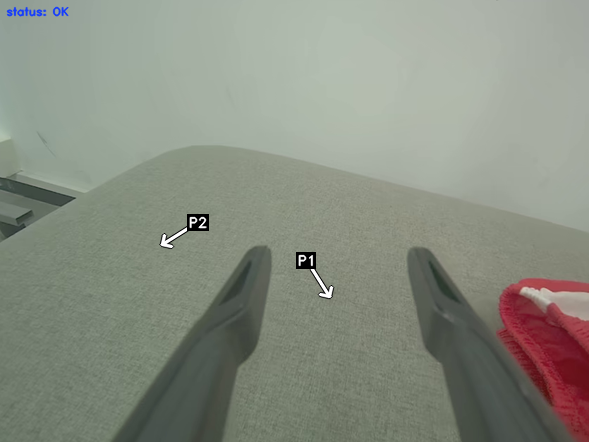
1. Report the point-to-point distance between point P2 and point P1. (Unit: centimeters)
14.5 centimeters
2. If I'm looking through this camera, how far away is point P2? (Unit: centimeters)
29.2 centimeters
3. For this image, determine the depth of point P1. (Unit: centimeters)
24.7 centimeters
